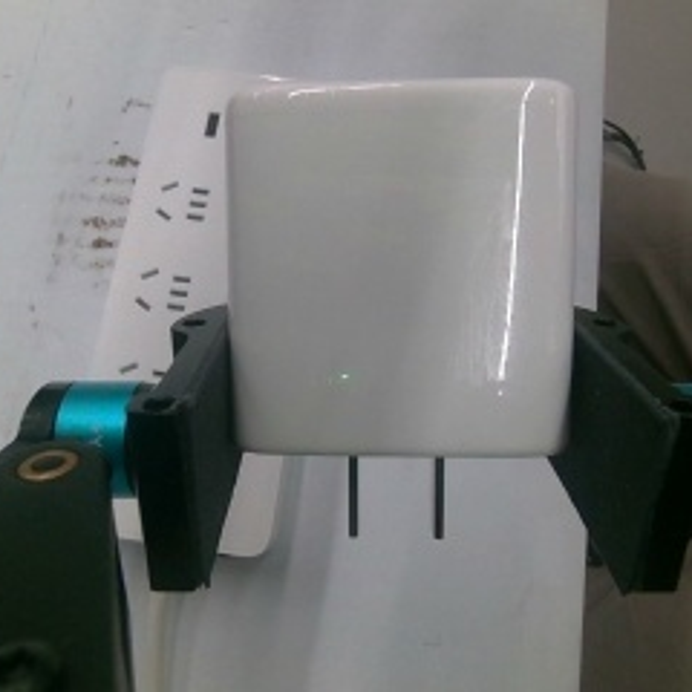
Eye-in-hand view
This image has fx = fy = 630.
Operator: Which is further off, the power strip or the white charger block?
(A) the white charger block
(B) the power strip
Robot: B
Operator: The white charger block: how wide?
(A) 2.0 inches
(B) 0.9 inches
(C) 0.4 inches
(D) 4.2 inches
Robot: A
